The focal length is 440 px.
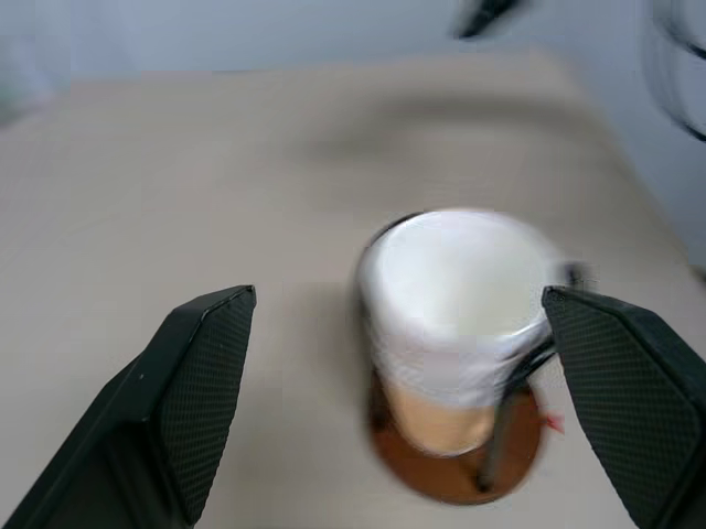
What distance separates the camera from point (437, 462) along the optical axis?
0.773ft

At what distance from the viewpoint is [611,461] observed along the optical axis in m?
0.08

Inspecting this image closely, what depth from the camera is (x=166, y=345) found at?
6.8cm

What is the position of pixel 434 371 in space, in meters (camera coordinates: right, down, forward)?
(0.033, 0.043, 0.175)

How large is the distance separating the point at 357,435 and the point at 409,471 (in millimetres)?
35

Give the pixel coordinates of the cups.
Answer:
(458, 320)

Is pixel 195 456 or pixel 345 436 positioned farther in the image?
pixel 345 436

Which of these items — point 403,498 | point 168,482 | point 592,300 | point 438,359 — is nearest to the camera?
point 168,482

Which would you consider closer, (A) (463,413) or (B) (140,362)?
(B) (140,362)

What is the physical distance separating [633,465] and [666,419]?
1.3 centimetres

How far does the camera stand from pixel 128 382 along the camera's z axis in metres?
0.06

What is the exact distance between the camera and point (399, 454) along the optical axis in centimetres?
24.1

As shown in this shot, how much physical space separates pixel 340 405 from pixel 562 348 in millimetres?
188

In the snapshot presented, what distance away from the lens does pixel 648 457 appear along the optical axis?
0.221 feet

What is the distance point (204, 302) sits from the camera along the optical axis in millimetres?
83

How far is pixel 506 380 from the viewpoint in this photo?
169mm

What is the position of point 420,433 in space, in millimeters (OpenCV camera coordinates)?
(36, 88, 229)
